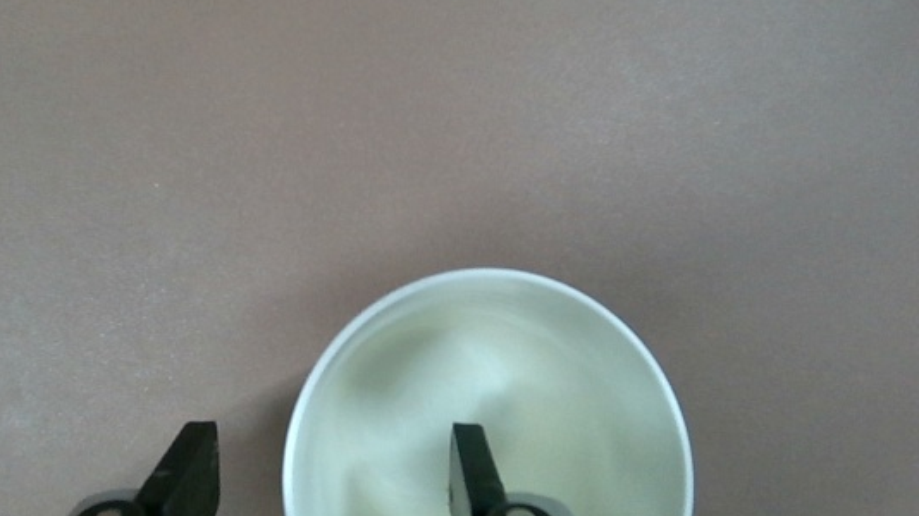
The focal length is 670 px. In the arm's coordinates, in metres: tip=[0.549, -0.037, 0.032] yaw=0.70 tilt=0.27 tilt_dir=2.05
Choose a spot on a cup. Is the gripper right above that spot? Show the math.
Cup: pixel (508, 350)
Where the gripper would land: (331, 478)
Offset right in the picture ≈ 0.052 m
Offset up in the picture ≈ 0.031 m
Picture right, in the arm's axes = (cos(yaw), sin(yaw)) = (cos(0.70), sin(0.70)) = (0.765, 0.644)
Picture up, in the arm's axes = (-sin(yaw), cos(yaw)) = (-0.644, 0.765)
Move = offset right * picture right + offset up * picture up = 0.052 * (0.765, 0.644) + 0.031 * (-0.644, 0.765) = (0.020, 0.057) m
Goal = tip + move = (0.549, -0.037) + (0.020, 0.057) = (0.569, 0.020) m
Length of the move = sqrt(0.020^2 + 0.057^2) = 0.060 m
Lined up (within 0.02 m)? 0.060 >= 0.02, so no
